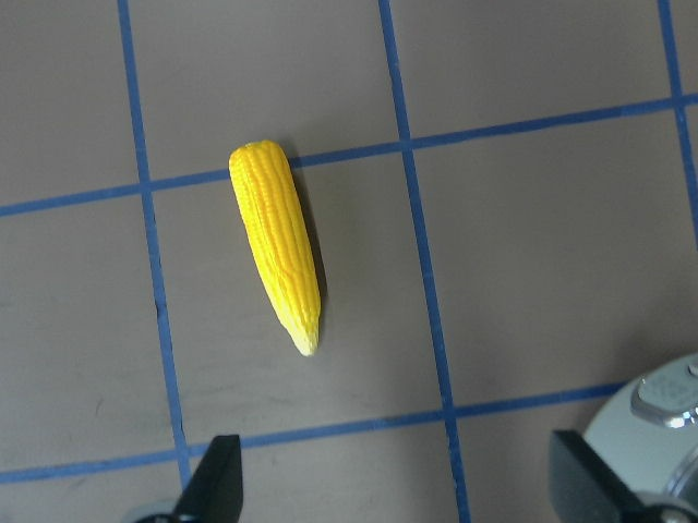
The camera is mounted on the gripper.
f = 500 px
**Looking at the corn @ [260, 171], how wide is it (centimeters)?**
~4.7 cm.

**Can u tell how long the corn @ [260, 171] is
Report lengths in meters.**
~0.185 m.

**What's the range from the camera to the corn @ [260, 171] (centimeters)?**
~41.1 cm.

